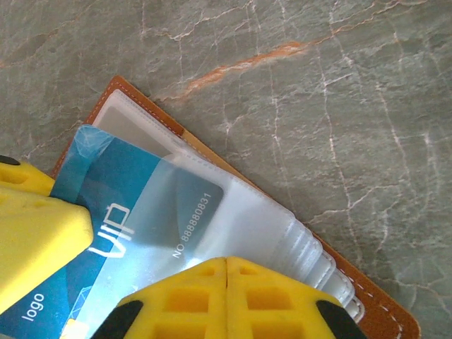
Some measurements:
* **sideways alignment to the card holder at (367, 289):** right 4.0 centimetres
